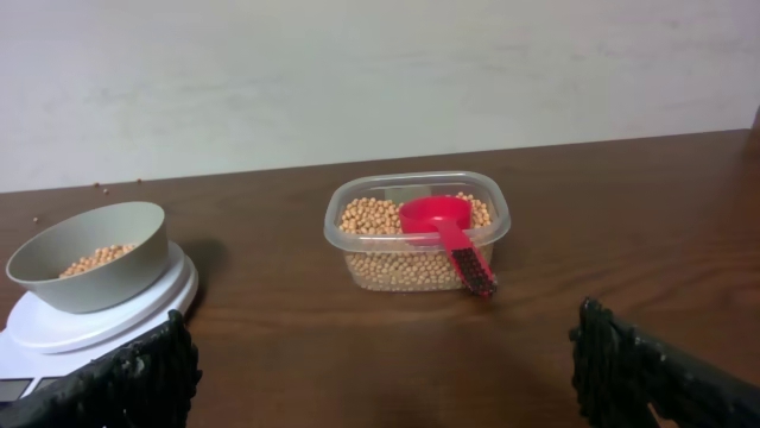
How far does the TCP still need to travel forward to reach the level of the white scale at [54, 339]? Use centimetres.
15.7 centimetres.
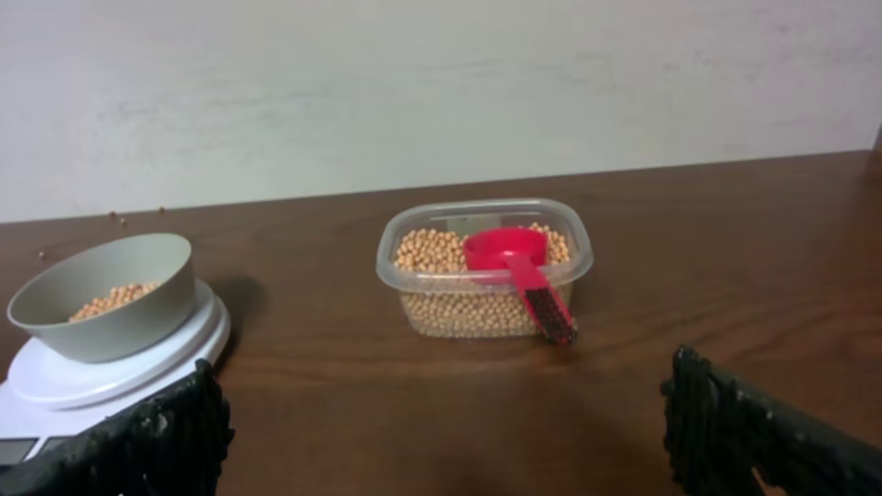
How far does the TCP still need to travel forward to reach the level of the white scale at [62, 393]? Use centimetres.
15.6 centimetres.
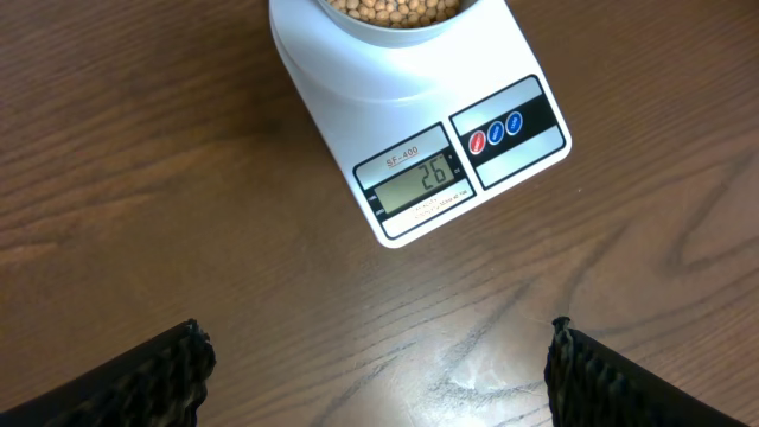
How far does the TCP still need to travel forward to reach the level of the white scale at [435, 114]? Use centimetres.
18.7 centimetres.
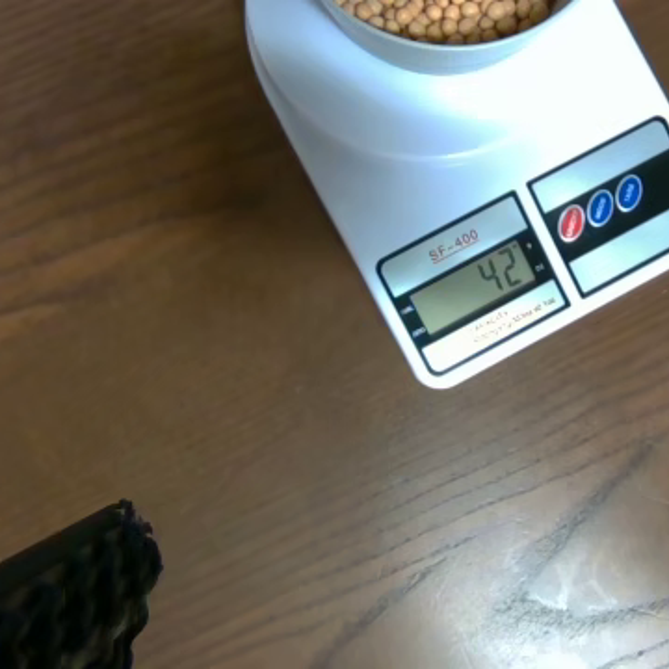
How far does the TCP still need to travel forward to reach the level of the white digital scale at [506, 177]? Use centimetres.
18.7 centimetres.
